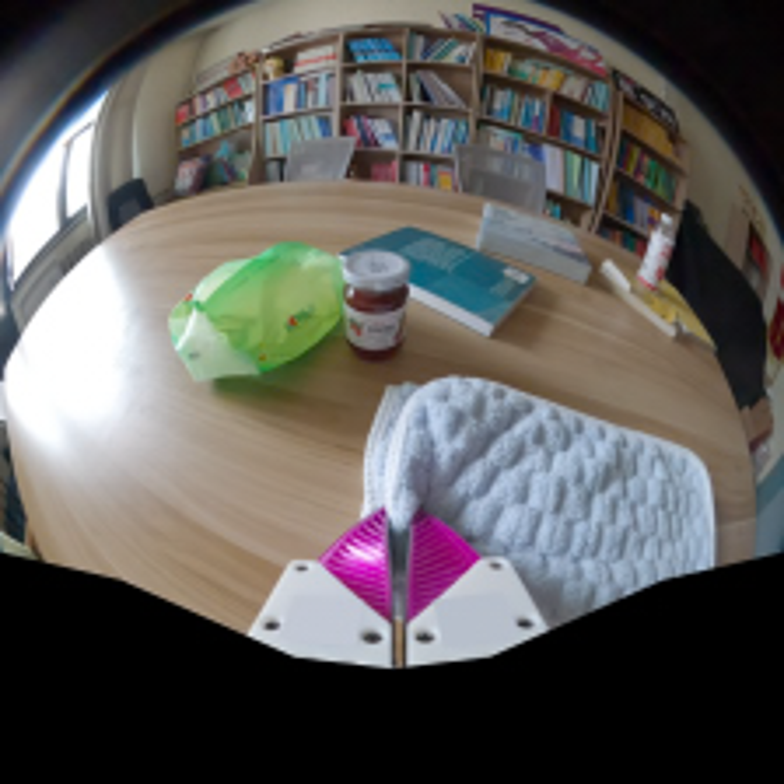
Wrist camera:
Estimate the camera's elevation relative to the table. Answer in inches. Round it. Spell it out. eight inches
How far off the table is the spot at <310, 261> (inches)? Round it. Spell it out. three inches
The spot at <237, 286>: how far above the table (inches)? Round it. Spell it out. three inches
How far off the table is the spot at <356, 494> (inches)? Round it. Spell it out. zero inches
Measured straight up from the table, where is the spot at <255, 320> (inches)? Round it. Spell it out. two inches
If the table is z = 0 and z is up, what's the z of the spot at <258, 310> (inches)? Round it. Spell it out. two inches
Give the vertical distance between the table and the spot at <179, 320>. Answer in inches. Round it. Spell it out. three inches
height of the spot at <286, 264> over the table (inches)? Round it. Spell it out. three inches
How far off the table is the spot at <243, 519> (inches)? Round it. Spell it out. zero inches
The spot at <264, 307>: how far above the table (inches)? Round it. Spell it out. two inches
